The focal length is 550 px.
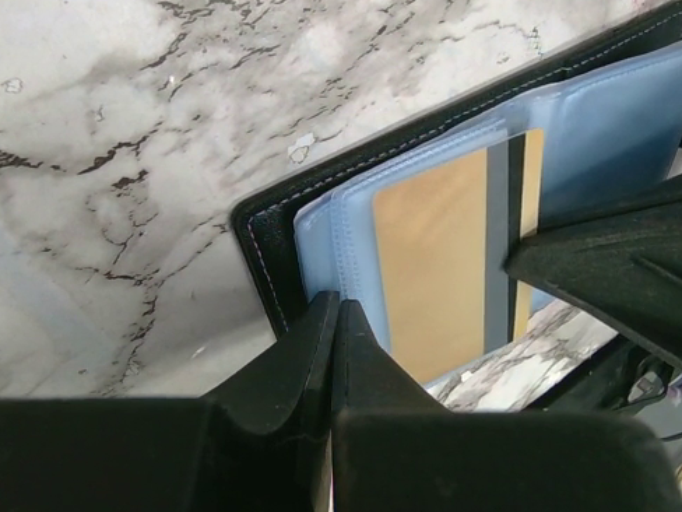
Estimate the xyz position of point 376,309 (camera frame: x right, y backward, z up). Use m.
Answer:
(0.010, -0.158, -0.015)

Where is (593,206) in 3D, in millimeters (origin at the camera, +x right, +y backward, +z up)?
(78, -167, 15)

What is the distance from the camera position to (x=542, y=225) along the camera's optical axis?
17.2 centimetres

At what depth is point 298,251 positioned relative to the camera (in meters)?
0.136

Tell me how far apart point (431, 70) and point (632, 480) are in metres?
0.117

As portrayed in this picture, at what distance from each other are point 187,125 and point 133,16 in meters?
0.022

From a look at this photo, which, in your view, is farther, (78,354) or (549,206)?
(549,206)

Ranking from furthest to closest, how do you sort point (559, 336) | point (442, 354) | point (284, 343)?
point (559, 336)
point (442, 354)
point (284, 343)

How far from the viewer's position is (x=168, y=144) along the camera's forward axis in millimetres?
108

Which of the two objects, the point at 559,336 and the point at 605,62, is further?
the point at 559,336

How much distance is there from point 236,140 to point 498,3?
2.86 inches

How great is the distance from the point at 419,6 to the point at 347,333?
0.073m

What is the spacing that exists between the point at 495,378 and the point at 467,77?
0.517 feet

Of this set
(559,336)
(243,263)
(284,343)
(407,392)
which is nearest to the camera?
(407,392)

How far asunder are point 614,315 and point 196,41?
14.5cm

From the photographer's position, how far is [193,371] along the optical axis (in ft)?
0.480

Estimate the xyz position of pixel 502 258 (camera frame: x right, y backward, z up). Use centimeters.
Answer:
(5.1, -17.3, -0.1)

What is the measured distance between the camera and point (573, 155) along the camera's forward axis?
16.5 centimetres

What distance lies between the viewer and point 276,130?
0.119 meters

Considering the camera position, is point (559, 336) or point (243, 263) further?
point (559, 336)

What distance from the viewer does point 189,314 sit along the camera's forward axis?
13.4cm

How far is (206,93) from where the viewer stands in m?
0.106

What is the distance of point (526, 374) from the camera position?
10.62 inches
